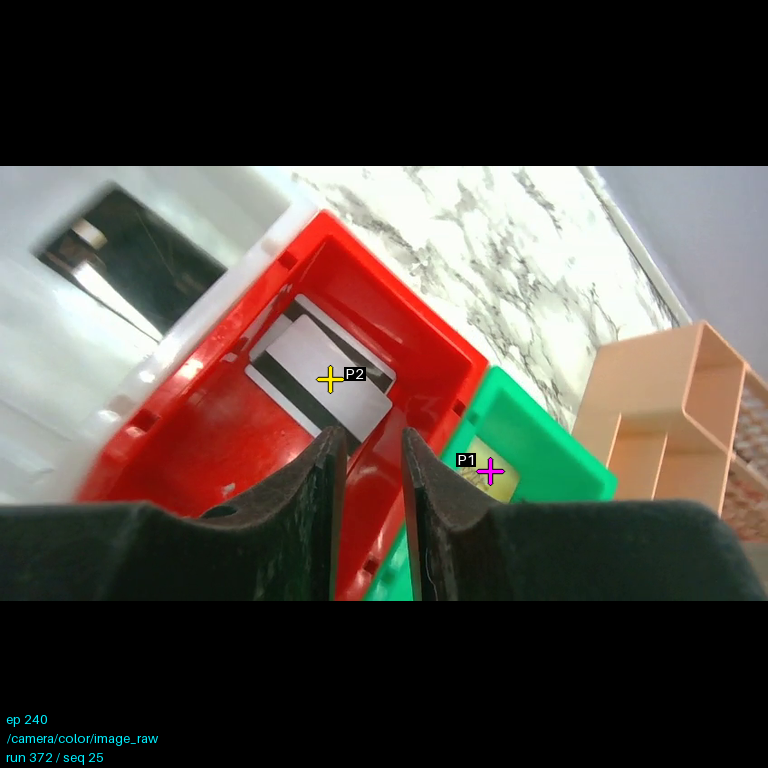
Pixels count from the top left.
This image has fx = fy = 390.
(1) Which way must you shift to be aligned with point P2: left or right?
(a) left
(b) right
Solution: a
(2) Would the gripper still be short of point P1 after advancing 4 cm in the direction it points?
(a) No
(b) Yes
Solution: b
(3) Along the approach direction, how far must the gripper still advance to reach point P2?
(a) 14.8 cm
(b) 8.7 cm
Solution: b
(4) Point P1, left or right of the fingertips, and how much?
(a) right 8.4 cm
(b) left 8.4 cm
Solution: a
